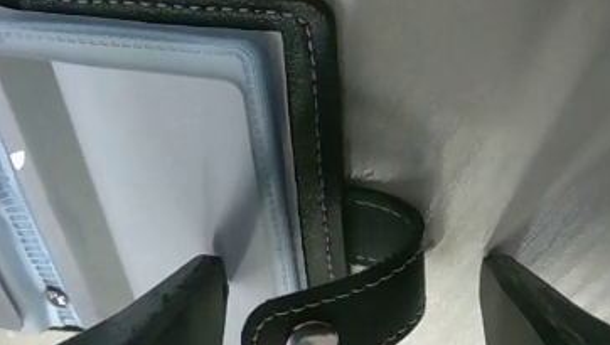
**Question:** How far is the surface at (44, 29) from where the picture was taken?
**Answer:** 13.0cm

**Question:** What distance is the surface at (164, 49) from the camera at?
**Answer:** 12.5cm

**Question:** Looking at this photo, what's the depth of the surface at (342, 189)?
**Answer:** 14.1cm

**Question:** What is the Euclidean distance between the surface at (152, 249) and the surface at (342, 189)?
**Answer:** 4.6cm

